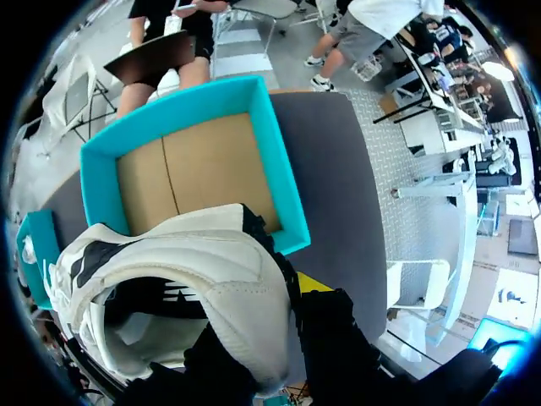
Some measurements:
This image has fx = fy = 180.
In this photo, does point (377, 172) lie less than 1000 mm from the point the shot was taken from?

no

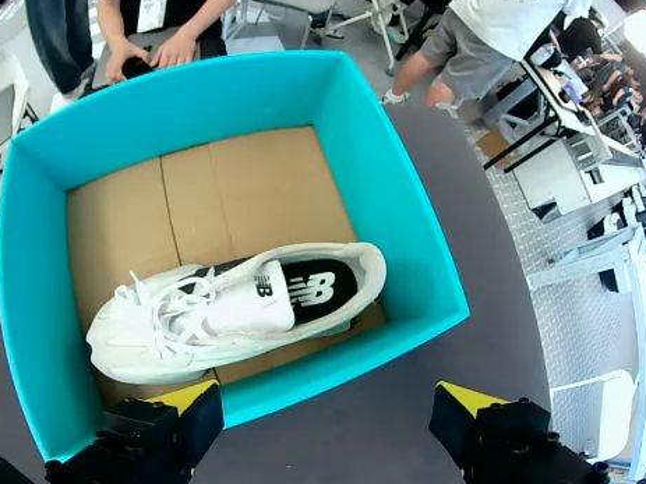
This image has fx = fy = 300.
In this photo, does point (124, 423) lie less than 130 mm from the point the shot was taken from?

yes

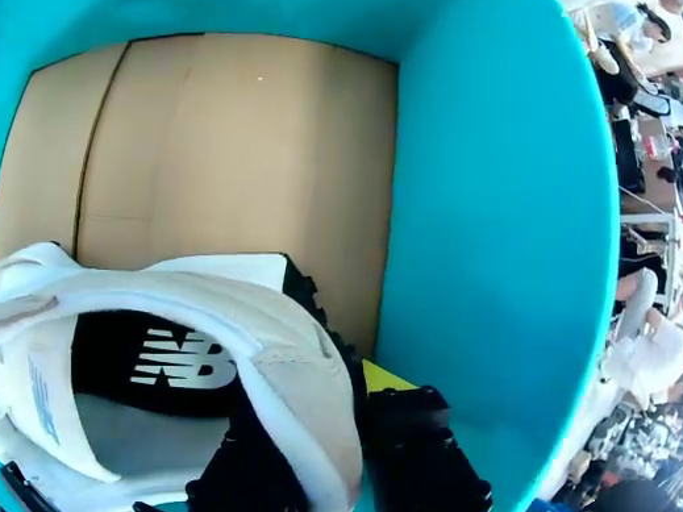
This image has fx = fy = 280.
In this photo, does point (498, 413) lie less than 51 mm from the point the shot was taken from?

no

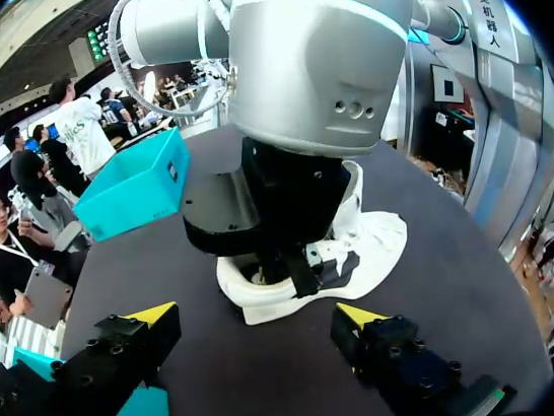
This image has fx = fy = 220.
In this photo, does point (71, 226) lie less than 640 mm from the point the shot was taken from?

no

